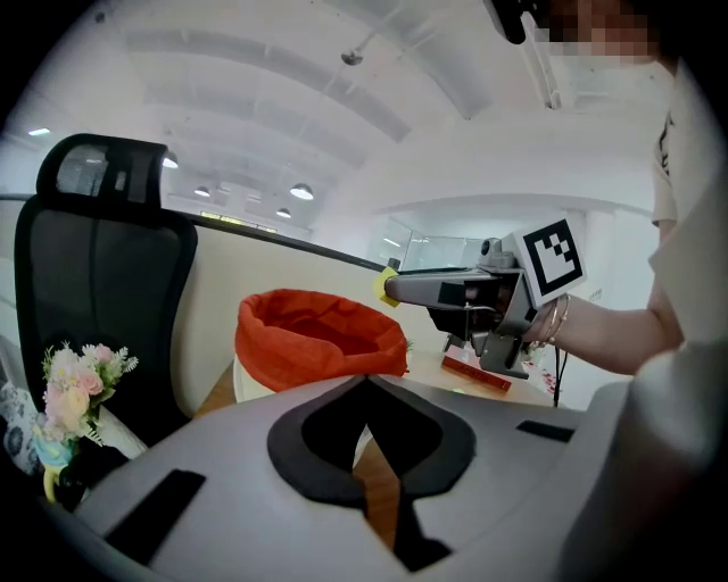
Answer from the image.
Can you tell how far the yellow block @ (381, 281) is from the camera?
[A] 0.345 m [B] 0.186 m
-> B
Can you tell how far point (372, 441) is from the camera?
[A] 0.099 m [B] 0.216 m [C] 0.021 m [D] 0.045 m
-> B
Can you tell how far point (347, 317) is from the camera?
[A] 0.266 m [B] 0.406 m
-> A
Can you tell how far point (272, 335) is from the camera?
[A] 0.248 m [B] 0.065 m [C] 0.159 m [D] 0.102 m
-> D
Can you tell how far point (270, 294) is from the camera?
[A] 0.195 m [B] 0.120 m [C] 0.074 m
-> A
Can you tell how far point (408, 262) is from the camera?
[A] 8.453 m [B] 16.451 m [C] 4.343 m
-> C
